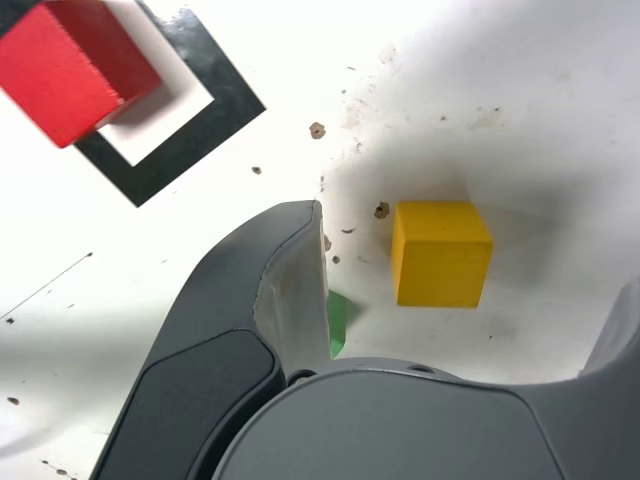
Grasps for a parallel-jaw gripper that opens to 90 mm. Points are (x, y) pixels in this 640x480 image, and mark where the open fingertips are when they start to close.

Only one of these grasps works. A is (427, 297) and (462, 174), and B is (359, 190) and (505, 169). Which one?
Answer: A

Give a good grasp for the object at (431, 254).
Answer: [[366, 274], [494, 265]]

